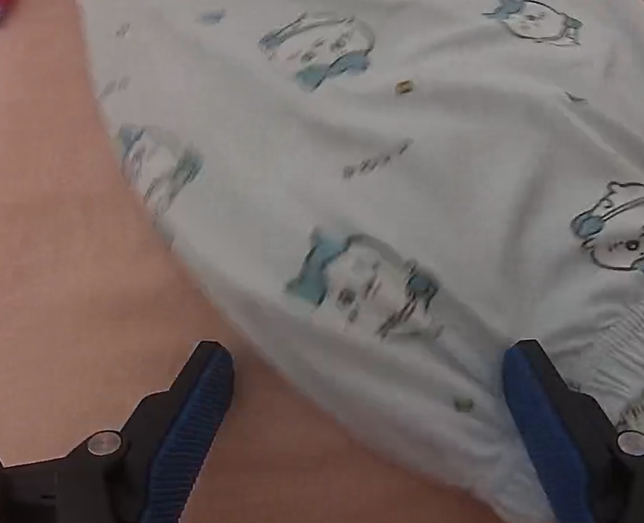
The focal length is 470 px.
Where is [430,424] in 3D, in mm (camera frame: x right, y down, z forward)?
(29, 45, 121)

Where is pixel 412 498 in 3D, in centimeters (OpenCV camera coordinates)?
(2.5, 7.1, 12.6)

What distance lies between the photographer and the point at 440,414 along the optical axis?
0.397ft

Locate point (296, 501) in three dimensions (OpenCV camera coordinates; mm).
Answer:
(-9, 72, 129)

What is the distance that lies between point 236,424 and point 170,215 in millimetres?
67

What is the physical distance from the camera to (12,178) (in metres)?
0.176

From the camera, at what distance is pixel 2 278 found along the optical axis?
6.37 inches

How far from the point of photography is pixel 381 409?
0.123 meters

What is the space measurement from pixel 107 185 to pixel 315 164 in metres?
0.086

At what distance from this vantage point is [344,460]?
131mm

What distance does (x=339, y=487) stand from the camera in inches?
5.10

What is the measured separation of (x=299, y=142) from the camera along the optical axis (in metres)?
0.147

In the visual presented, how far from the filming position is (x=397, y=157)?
0.142 m

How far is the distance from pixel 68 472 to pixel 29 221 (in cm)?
13.3

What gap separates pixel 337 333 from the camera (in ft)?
0.412

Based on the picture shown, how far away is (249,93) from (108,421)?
12.3cm

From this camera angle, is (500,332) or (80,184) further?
(80,184)

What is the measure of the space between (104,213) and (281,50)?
9.0 centimetres

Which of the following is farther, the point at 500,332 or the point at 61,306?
the point at 61,306

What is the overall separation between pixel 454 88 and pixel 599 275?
0.257ft
